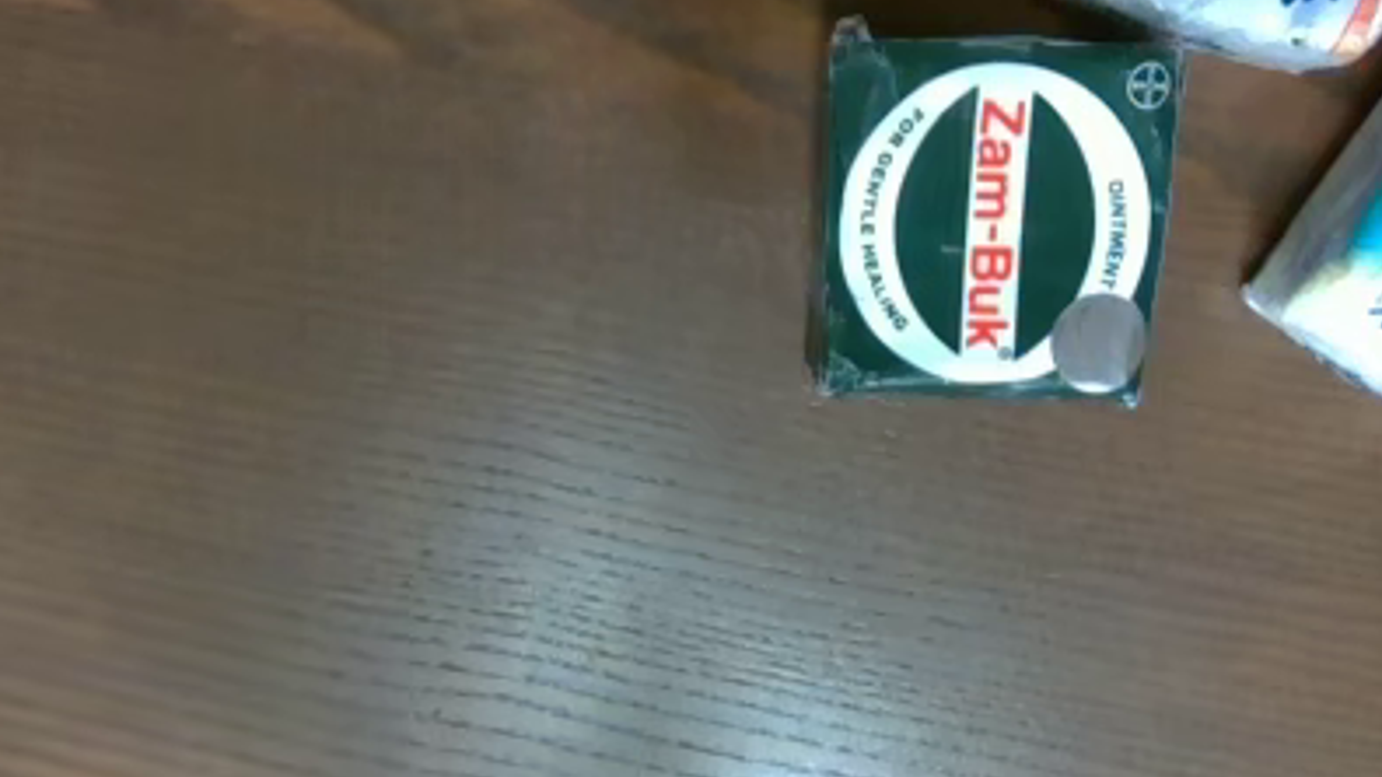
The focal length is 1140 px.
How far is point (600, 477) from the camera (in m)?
0.241
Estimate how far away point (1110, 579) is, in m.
0.244
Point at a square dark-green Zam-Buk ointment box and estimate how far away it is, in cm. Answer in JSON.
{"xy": [998, 169], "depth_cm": 19.9}
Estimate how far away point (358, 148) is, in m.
0.224
